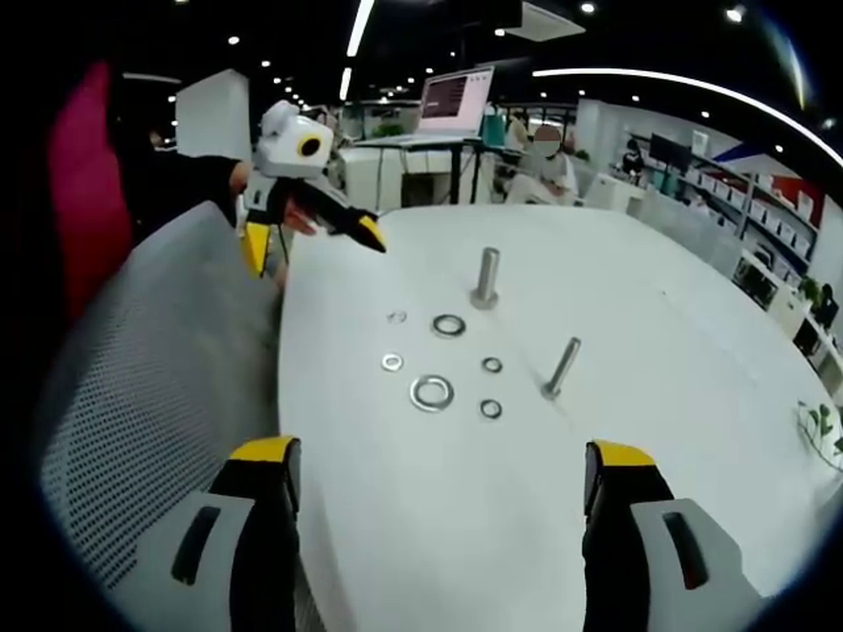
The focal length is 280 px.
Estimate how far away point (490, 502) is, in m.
0.152
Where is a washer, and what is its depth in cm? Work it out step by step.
Location: (428, 381)
Edge pixels: (410, 393), (453, 393)
Size in the image = 453 - 410 = 43 px
Actual size: about 3.5 cm
Distance from the camera = focal length * actual size / size in the image = 280 * 3.5 / 43 = 22.8 cm
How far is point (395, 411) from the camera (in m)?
0.209
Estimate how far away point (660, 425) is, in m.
0.184
